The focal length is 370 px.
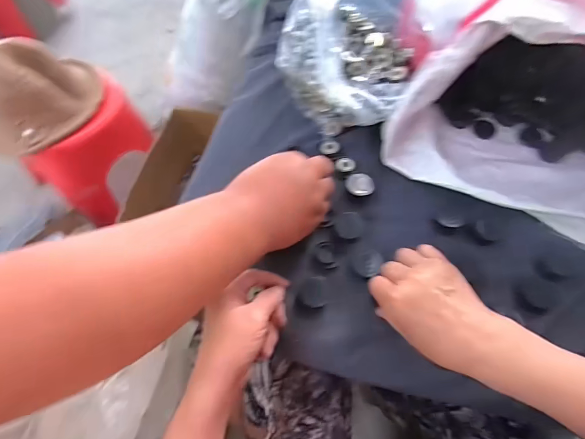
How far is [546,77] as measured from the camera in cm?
50.2

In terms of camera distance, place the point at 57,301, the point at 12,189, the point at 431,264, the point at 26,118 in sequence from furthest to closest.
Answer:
the point at 12,189
the point at 26,118
the point at 431,264
the point at 57,301

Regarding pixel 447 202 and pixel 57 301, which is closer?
pixel 57 301

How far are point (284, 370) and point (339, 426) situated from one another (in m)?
0.09

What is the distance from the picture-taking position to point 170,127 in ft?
2.78

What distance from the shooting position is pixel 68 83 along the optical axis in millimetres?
818

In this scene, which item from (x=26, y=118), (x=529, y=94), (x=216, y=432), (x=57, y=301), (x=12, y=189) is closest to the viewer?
(x=57, y=301)

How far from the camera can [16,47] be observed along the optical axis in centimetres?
73.0

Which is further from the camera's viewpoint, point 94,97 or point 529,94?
point 94,97

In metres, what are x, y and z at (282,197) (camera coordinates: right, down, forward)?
(-0.010, -0.021, 0.350)

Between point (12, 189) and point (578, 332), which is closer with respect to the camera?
point (578, 332)

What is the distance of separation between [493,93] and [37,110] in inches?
34.36

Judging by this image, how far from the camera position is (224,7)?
67.3 centimetres

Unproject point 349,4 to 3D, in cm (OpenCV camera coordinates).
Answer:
(8.4, -31.8, 54.2)

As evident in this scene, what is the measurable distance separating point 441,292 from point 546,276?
7.54 inches

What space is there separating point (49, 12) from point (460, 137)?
1.57m

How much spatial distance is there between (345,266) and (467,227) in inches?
6.38

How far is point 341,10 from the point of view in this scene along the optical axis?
1.764ft

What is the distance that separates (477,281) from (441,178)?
0.13 metres

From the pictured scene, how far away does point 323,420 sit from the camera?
41.7 cm

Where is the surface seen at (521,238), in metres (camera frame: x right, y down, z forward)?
(0.271, 0.023, 0.433)

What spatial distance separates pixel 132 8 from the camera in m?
1.51

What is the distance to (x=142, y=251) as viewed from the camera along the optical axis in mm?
264
